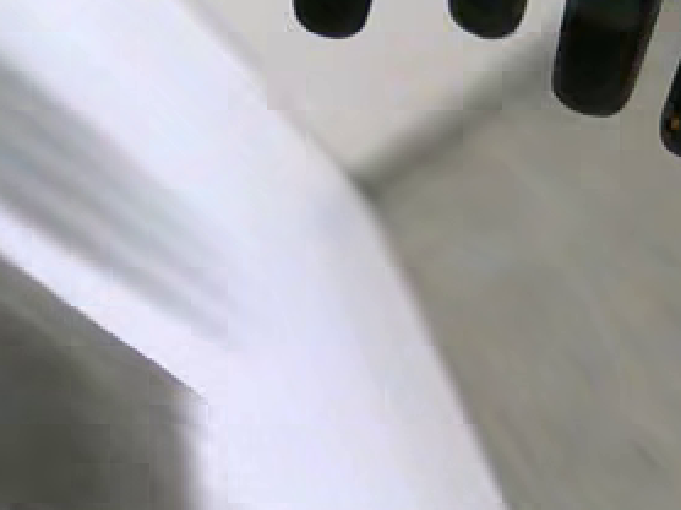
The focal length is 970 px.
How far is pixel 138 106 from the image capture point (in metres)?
0.488

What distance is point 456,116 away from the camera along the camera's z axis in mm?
861

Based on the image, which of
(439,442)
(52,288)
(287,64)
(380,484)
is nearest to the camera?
(52,288)

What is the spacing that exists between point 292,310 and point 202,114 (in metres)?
0.140

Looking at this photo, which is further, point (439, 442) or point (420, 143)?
point (420, 143)

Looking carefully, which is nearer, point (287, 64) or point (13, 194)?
point (13, 194)

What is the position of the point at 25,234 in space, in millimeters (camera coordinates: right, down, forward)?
(-104, -7, 317)

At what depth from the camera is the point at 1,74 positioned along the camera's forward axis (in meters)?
0.374

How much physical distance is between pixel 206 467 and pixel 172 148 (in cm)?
21.2

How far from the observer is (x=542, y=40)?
83.2 cm

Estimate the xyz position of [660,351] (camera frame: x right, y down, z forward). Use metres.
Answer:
(0.219, 0.067, 0.670)

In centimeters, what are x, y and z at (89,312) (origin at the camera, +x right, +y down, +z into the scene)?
(-8.5, 2.0, 32.3)

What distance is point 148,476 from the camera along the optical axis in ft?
0.957

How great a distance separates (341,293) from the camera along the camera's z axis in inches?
24.22

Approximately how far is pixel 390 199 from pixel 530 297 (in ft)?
0.598

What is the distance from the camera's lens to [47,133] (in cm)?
37.9

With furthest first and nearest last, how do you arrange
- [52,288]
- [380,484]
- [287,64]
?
[287,64]
[380,484]
[52,288]

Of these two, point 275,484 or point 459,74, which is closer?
point 275,484

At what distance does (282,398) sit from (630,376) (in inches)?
13.37

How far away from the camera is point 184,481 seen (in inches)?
12.14

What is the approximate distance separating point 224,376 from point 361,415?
138 millimetres

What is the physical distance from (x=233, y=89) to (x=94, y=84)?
232 millimetres

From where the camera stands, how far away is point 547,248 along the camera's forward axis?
2.500 feet
